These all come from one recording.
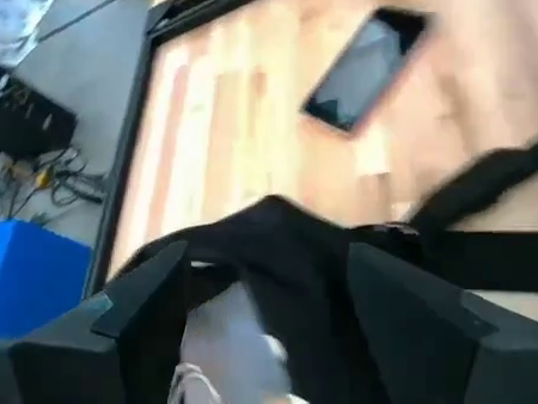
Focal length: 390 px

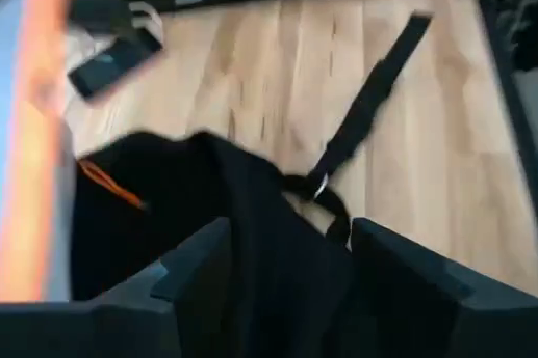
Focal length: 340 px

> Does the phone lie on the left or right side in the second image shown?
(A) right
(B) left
B
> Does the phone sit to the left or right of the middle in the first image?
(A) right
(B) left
A
